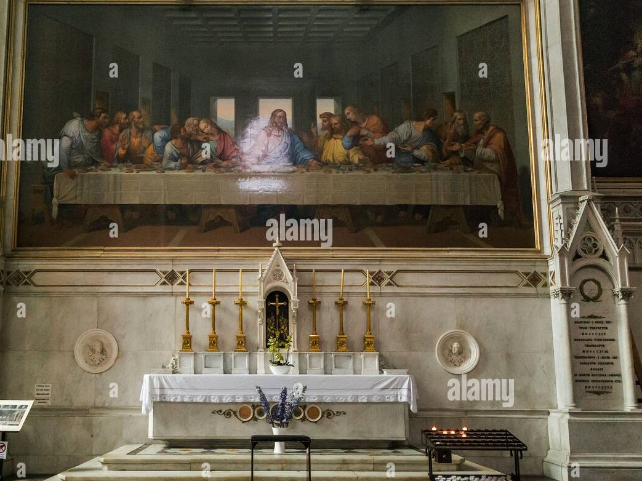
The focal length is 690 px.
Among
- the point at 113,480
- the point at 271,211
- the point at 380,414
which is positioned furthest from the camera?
the point at 271,211

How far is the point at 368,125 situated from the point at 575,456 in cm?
677

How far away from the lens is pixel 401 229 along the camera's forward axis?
42.0 ft

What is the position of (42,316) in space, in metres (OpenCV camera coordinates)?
(-4.94, 1.35, 12.12)

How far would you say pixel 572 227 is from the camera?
12139 millimetres

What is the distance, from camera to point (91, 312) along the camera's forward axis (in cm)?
1220

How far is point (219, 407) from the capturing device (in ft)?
35.4

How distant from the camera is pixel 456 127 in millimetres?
13127

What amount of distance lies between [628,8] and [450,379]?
26.1 ft

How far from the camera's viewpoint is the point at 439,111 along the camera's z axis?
13165mm

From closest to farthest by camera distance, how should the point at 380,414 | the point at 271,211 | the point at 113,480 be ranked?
the point at 113,480, the point at 380,414, the point at 271,211

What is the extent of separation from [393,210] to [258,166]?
2.61 metres

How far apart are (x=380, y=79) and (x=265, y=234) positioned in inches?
145

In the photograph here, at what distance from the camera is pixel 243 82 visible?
43.2 feet

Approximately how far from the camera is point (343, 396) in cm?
1074

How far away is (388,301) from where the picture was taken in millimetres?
12487

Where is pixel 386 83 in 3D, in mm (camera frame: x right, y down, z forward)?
(1234, -2978, 13266)

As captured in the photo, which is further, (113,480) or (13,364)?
(13,364)

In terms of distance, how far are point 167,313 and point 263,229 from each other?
2.30 meters

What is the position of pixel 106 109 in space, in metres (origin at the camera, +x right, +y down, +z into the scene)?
(-4.03, -2.47, 12.96)

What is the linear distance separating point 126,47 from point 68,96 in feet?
4.72

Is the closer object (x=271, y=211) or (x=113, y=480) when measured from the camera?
(x=113, y=480)
